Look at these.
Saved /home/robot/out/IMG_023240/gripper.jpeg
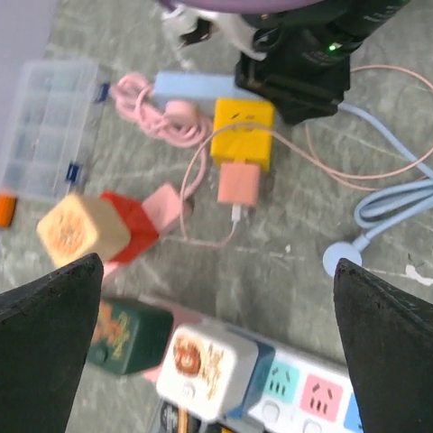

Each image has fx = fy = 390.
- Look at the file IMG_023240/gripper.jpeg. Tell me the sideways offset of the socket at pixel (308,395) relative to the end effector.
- Approximately 8 centimeters to the right.
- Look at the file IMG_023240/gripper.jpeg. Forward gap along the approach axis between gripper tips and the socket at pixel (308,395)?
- About 2 centimeters along the axis.
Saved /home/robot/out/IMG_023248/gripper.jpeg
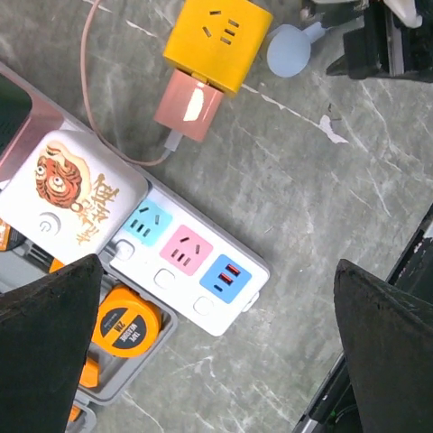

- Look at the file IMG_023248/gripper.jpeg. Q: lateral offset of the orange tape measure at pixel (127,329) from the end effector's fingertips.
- That's 9 centimeters to the left.
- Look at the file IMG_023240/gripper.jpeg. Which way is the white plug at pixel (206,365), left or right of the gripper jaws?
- My answer: left.
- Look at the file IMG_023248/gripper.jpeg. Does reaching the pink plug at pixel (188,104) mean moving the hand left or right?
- That's left.
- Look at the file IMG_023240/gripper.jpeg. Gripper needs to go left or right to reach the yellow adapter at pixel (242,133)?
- Right, that's it.
